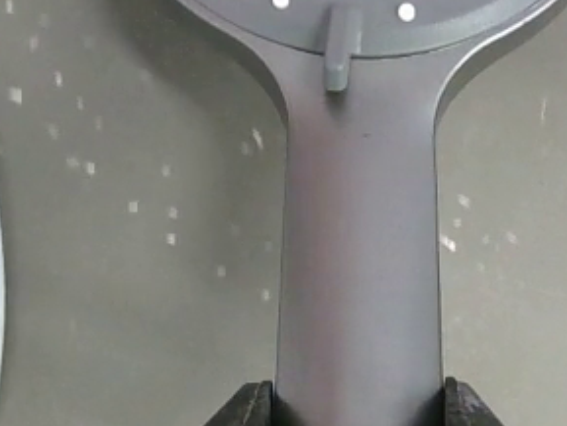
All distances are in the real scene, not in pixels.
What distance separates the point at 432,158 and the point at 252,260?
0.078 meters

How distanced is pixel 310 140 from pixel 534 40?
0.337 feet

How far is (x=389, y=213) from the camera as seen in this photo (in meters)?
0.140

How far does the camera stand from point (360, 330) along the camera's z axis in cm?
13.1

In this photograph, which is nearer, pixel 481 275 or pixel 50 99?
pixel 50 99

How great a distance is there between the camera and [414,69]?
0.152 m

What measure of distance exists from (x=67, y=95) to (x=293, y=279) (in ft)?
0.302

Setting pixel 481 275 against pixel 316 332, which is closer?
pixel 316 332

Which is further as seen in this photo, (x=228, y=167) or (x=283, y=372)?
(x=228, y=167)

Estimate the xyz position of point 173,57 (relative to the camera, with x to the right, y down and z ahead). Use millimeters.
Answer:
(-27, -39, 204)

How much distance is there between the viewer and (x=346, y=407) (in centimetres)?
12.7

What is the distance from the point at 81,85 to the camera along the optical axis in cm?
20.1

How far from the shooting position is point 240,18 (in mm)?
158

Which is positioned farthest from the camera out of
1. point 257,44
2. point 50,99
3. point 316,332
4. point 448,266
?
point 448,266

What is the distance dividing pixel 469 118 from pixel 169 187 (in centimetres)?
8.6

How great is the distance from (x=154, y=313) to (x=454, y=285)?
0.283ft

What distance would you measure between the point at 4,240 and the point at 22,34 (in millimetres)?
51

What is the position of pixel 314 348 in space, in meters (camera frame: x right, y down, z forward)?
(0.006, 0.024, 0.132)

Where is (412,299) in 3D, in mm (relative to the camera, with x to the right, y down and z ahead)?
(23, 15, 135)

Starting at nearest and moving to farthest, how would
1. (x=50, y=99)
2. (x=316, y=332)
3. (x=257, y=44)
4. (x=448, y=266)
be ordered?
(x=316, y=332) < (x=257, y=44) < (x=50, y=99) < (x=448, y=266)

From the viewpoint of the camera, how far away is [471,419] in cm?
11.5

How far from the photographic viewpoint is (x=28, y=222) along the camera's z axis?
0.202 m

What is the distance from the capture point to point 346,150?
0.146 meters
